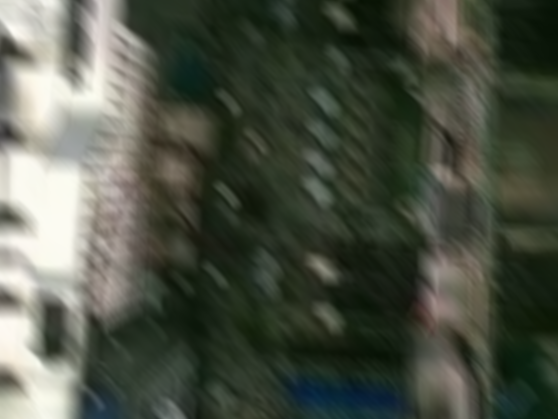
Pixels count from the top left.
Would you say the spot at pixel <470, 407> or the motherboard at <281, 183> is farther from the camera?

motherboard at <281, 183>

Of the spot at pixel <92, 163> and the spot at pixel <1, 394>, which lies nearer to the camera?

spot at pixel <92, 163>

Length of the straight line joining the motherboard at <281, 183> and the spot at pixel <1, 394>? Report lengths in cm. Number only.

17.7

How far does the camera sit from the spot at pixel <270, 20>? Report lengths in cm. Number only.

40.5

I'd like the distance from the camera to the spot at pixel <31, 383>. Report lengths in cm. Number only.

26.5

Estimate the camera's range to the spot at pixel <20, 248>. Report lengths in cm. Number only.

44.4

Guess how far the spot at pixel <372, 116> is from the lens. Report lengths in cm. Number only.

39.3

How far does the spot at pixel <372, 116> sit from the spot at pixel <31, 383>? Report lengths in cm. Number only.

19.7

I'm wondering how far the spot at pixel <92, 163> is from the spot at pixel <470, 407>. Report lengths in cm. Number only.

15.9

